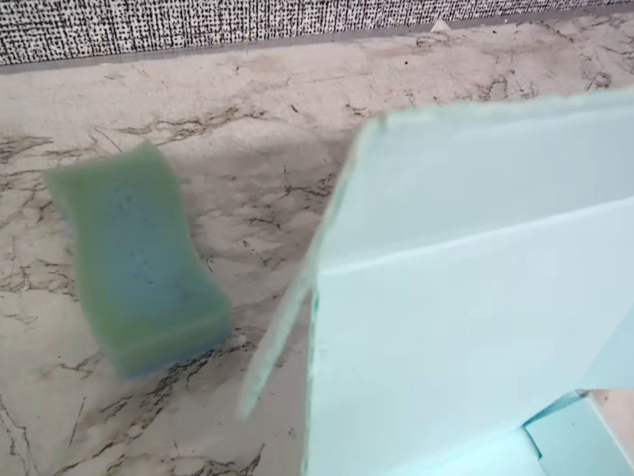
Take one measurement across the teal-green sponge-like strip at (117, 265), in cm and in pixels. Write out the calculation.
Actual span ≈ 5.7 cm
Endpoints: (75, 284), (190, 235)
Apparent span = √((190 - 75)² + (284 - 235)²) = 125 px
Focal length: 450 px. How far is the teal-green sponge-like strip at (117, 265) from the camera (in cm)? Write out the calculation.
Depth = focal length × actual span / apparent span = 450 × 5.7 / 125 = 20.5 cm
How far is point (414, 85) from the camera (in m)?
0.353
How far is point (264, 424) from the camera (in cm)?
21.9
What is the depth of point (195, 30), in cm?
36.3
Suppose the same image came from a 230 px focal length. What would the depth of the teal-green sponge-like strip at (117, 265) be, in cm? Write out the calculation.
Depth = focal length × actual span / apparent span = 230 × 5.7 / 125 = 10.5 cm
